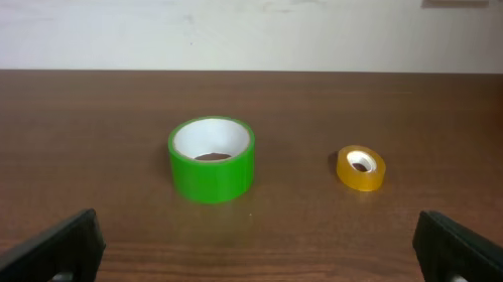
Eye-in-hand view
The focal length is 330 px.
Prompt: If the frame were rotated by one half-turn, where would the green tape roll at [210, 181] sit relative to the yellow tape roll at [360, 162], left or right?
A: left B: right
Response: B

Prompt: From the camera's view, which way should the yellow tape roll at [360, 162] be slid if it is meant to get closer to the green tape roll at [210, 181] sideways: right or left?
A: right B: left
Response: B

